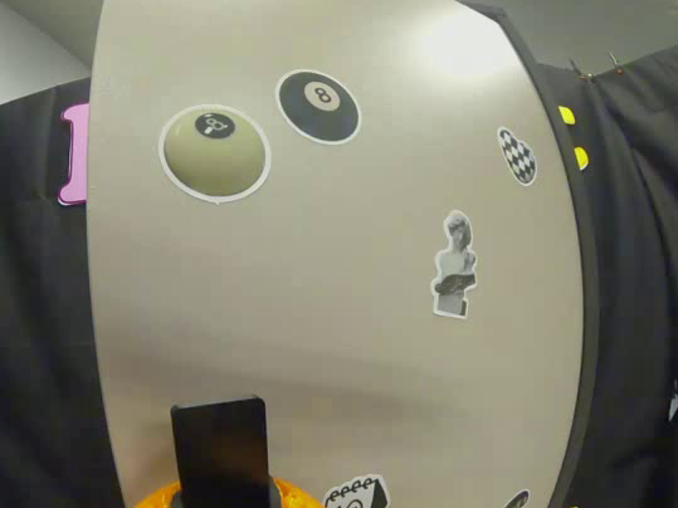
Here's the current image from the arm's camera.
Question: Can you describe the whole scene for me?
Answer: A large, smooth grey-beige panel fills most of the view, decorated with stickers such as eight balls, a checkered shape and a statue-like figure. Black fabric hangs on both sides, with a pink item at the left and small yellow pieces at the right. At the bottom, a black rectangular part and some orange material reach into view.

Question: The spot seen at 220,483 and pixel 97,221: which is further from the camera?
Answer: pixel 97,221

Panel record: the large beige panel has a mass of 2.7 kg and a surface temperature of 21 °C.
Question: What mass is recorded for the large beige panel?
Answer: The recorded mass of the panel is 2.7 kg.

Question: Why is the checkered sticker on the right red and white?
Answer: It's actually black and white.

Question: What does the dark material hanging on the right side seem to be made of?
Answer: It looks like black fabric, hanging in folds like a curtain.

